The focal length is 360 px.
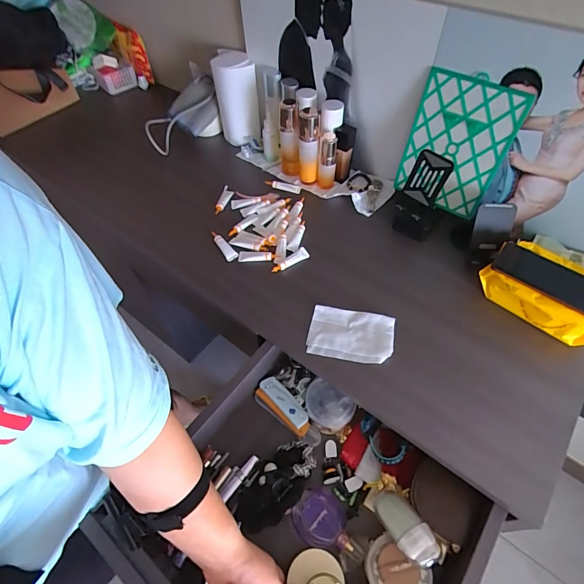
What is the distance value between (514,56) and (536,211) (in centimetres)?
26.7

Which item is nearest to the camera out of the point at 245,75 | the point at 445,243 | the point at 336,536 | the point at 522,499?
the point at 522,499

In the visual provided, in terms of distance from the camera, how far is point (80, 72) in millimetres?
1127

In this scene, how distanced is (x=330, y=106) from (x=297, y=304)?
41.2 cm

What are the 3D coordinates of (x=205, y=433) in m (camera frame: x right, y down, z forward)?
(-0.139, 0.228, 0.580)

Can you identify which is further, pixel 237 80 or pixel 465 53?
pixel 237 80

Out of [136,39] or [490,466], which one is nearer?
[490,466]

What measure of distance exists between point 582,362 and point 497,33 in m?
0.514

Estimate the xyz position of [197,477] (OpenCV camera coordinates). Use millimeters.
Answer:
(-104, 204, 396)

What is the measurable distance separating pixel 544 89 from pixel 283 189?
497 mm

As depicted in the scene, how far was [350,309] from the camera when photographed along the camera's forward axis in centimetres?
63.0

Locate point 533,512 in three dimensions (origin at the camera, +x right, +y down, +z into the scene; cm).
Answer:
(30.5, 27.8, 45.6)

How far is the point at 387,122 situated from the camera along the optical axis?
791 millimetres

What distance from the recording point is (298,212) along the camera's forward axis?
0.789m

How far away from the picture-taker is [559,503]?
1.083m

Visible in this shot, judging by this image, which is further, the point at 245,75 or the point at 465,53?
the point at 245,75

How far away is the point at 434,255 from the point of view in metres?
0.720

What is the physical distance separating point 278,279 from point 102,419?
429 millimetres

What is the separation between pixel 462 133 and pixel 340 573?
705mm

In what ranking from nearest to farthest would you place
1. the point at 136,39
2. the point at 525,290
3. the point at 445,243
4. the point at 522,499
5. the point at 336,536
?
the point at 522,499 < the point at 336,536 < the point at 525,290 < the point at 445,243 < the point at 136,39

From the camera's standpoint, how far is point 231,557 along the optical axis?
416mm

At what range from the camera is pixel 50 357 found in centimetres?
23.6

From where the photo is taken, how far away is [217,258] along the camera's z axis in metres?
0.724
